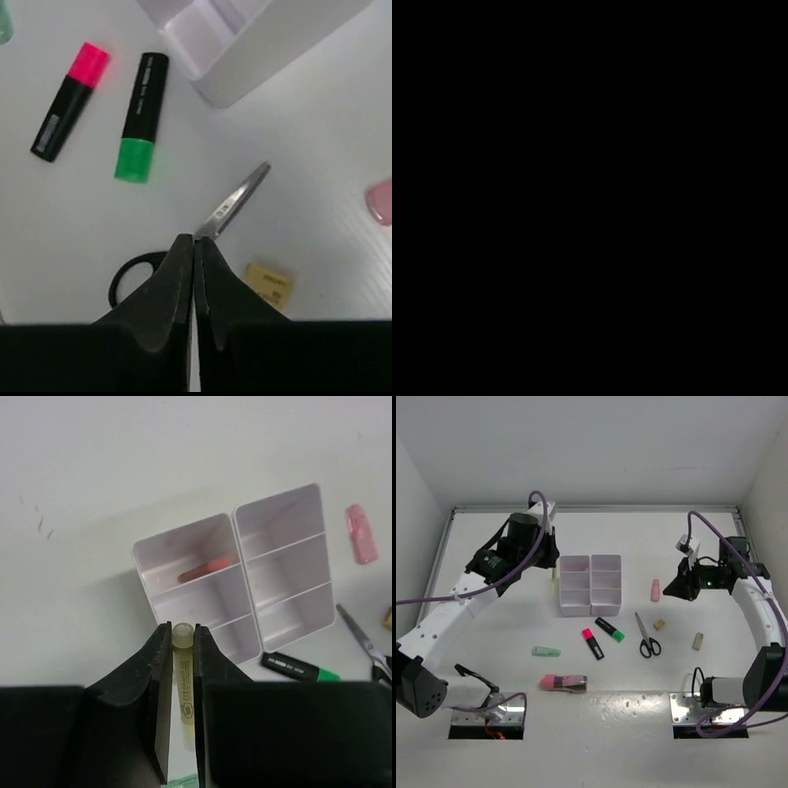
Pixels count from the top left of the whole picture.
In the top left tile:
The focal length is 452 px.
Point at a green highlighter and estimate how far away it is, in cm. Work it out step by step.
Location: (139, 118)
Endpoints: (130, 180), (154, 52)
Size in the image = √((154 - 130)² + (180 - 52)²) = 130 px
Actual size ≈ 10.4 cm
Distance = focal length × actual size / size in the image = 452 × 10.4 / 130 = 36.2 cm
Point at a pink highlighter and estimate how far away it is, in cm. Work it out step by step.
Location: (70, 102)
Endpoints: (40, 158), (98, 47)
Size in the image = √((98 - 40)² + (158 - 47)²) = 125 px
Actual size ≈ 10.4 cm
Distance = focal length × actual size / size in the image = 452 × 10.4 / 125 = 37.6 cm
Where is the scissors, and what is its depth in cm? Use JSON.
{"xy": [233, 200], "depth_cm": 32.9}
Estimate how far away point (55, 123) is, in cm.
37.3
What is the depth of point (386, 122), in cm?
30.6
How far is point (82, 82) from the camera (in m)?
0.370
